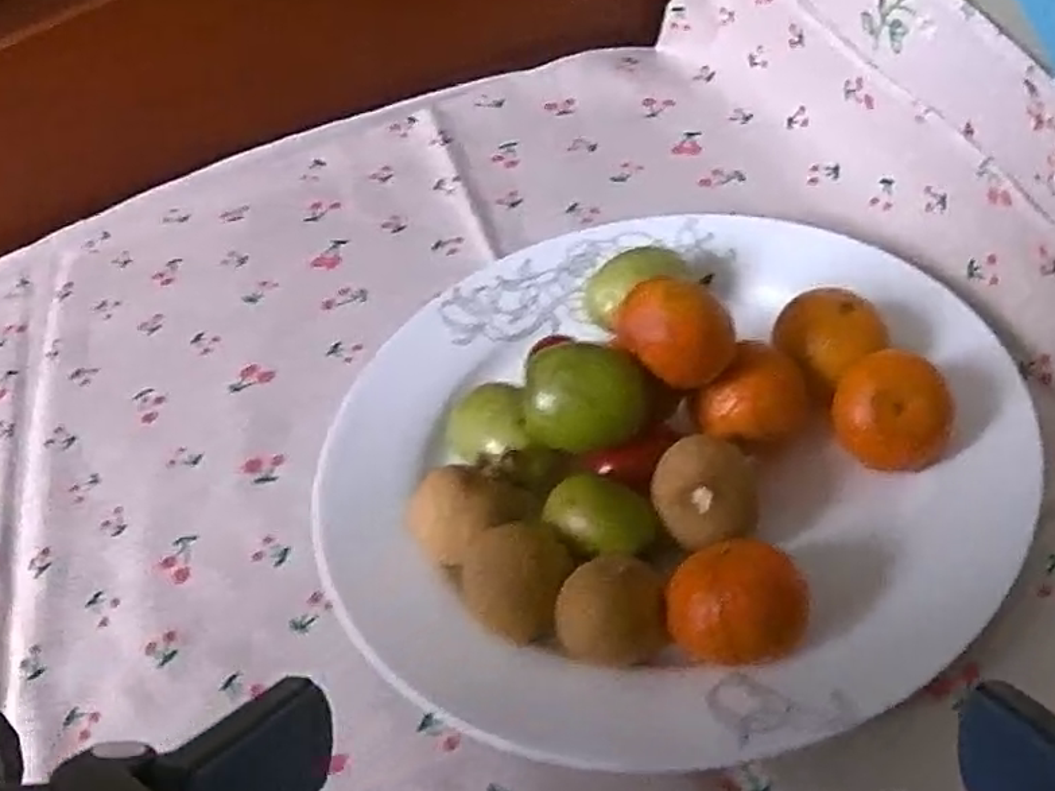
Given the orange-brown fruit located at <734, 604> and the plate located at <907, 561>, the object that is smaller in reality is the orange-brown fruit.
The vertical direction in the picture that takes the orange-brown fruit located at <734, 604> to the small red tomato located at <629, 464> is up.
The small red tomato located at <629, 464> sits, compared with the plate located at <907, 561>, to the left in the photo.
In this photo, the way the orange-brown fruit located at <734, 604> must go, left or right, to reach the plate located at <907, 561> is right.
